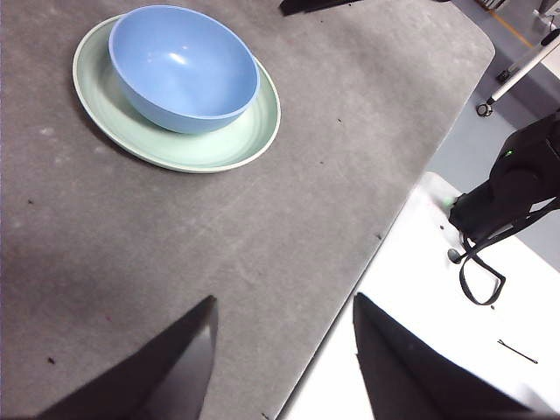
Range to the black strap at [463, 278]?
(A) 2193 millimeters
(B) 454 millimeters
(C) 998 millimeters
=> (B)
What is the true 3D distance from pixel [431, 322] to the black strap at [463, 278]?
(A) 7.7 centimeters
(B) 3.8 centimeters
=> (A)
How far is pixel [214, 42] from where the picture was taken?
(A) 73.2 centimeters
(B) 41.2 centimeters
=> (B)
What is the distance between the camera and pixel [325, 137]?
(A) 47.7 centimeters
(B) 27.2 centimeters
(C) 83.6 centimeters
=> (A)
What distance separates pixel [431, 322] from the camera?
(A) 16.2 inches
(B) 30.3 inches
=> (A)
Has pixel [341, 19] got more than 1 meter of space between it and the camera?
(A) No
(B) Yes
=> (A)
